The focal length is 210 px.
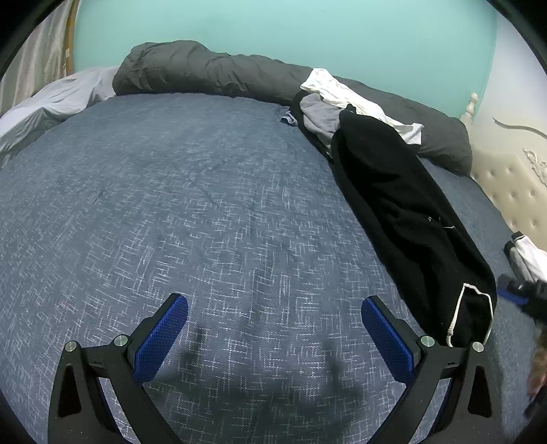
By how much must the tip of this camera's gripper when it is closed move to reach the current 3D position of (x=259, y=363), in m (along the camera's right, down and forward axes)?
(-0.011, 0.068, 0.013)

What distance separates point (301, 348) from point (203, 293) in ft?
0.319

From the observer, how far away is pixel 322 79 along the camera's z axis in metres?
0.639

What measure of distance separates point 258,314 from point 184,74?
2.796 ft

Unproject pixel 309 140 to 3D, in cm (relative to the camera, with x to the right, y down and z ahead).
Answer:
(9.1, -23.3, 49.0)

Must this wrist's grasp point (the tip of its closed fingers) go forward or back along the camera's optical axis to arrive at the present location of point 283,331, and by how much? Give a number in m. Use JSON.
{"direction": "forward", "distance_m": 0.036}

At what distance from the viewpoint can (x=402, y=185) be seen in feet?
0.862

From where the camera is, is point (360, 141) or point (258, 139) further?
point (258, 139)

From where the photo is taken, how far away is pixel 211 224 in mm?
228

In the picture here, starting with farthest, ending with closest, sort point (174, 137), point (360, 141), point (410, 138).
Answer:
point (410, 138) → point (174, 137) → point (360, 141)

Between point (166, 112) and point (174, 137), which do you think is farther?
point (166, 112)

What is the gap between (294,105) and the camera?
0.608 meters

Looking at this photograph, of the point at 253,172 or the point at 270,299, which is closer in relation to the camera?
the point at 270,299

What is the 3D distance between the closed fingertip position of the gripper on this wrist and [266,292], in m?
0.061

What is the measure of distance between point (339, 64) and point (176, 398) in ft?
4.140

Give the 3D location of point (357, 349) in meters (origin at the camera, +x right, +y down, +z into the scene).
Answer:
(0.079, 0.111, 0.166)

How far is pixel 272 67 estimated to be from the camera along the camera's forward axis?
2.125ft

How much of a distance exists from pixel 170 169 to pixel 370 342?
0.347 meters

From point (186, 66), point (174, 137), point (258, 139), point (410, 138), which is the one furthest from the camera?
point (410, 138)

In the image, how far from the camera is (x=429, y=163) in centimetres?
74.7

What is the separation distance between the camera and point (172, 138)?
1.202ft

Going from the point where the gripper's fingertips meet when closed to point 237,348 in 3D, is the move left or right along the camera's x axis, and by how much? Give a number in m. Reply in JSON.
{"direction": "left", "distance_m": 0.029}

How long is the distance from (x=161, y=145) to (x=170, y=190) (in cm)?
15.9

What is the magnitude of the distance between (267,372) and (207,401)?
53mm

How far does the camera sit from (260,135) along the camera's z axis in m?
0.445

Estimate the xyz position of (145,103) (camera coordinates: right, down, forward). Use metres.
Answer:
(-0.442, -0.446, 0.524)

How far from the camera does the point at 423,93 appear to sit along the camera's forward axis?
787 mm
